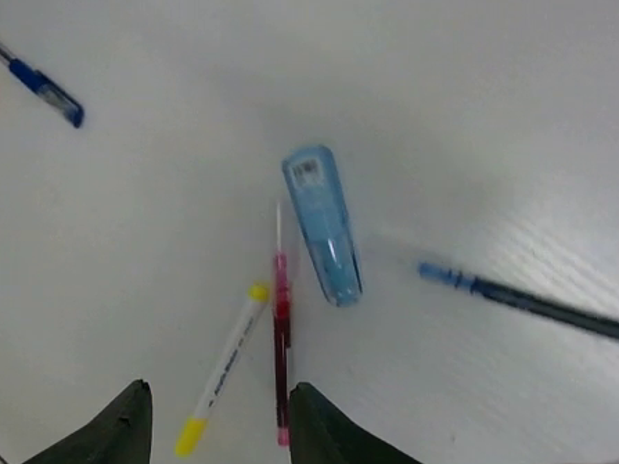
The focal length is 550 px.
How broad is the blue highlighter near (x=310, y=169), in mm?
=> 25 mm
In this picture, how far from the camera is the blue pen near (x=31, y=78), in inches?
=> 13.6 in
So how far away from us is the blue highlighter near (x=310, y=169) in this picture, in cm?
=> 28.2 cm
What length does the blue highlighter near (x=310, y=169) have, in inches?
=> 3.3 in
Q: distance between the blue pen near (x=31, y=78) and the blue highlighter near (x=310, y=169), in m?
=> 0.196 m
